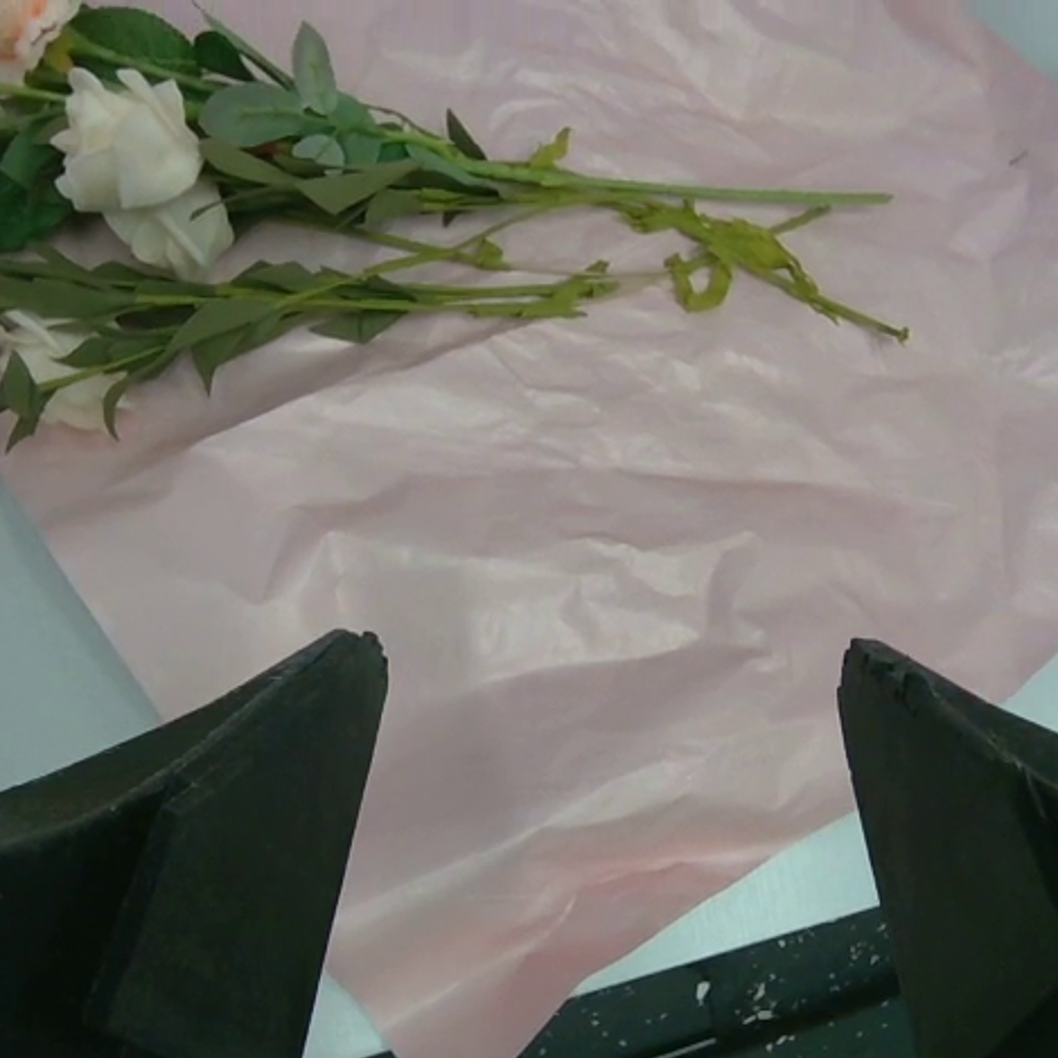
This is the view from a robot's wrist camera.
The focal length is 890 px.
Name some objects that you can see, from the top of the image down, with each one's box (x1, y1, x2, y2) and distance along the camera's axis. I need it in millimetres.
- white rose: [52, 68, 203, 212]; 263 mm
- white rose: [104, 183, 235, 280]; 304 mm

